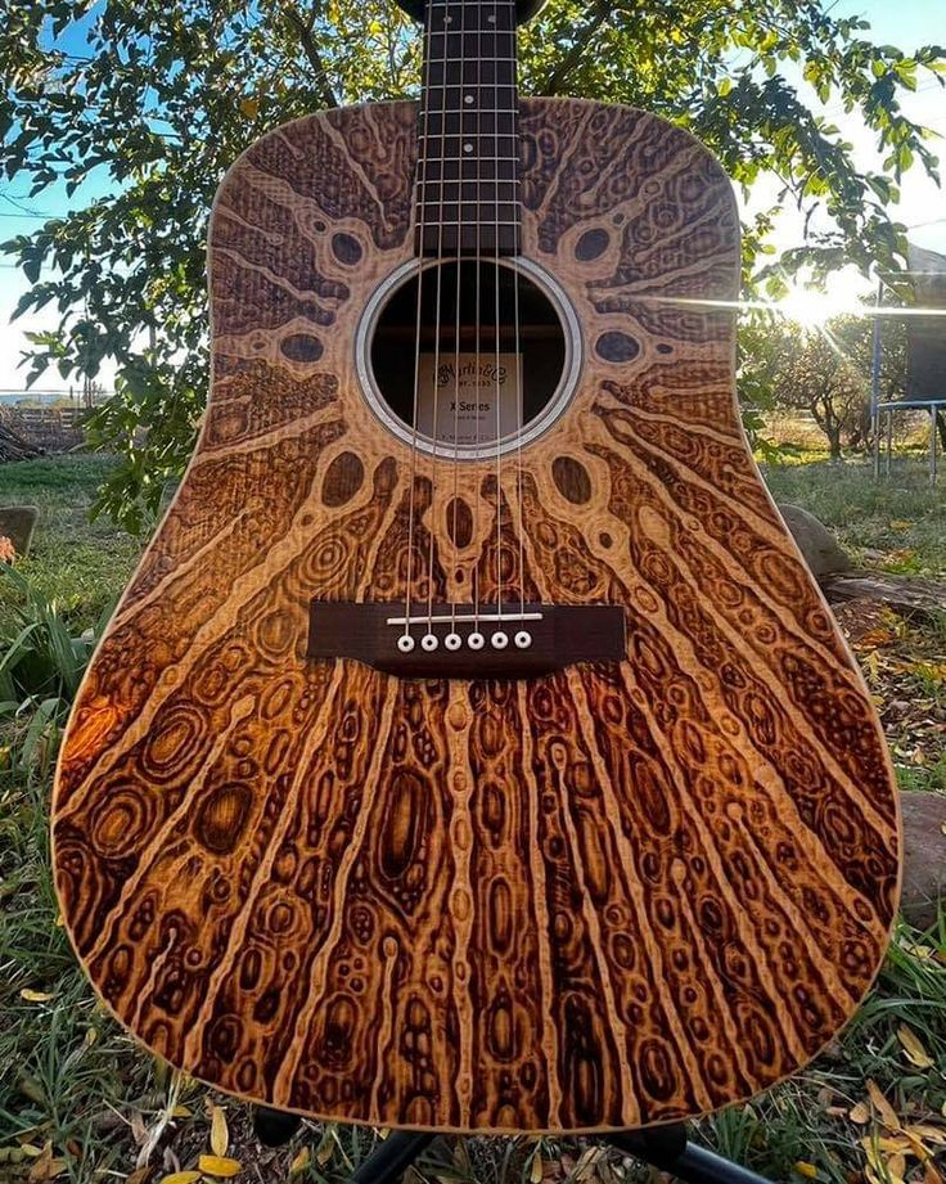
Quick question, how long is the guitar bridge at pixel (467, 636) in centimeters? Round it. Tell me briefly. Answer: Roughly 15 centimeters.
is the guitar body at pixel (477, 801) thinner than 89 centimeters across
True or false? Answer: true
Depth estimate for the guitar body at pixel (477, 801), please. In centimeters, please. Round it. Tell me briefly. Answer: Estimated at 43 centimeters.
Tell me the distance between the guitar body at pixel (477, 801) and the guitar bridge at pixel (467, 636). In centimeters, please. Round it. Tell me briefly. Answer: About 8 centimeters, straight-line.
